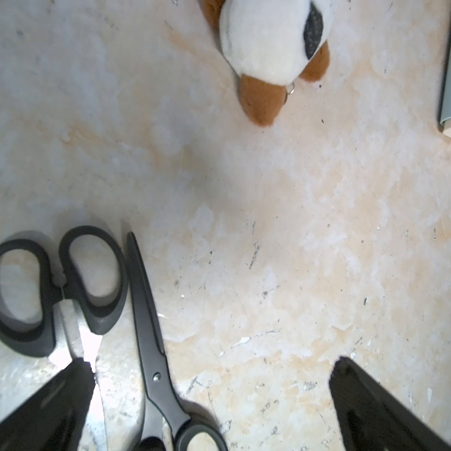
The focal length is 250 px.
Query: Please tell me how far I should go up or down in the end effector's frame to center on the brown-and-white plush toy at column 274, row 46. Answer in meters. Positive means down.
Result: -0.107
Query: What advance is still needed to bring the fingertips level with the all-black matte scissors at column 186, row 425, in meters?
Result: 0.019
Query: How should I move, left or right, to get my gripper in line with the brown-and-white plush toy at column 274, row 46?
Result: right
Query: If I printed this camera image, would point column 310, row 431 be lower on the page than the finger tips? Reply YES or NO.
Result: YES
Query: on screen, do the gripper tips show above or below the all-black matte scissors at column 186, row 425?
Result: above
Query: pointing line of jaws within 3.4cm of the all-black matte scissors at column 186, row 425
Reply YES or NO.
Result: NO
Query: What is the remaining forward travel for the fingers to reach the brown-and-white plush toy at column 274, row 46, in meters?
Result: 0.091
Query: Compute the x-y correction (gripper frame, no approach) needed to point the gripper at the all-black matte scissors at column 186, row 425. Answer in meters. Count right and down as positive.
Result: (-0.018, 0.074)
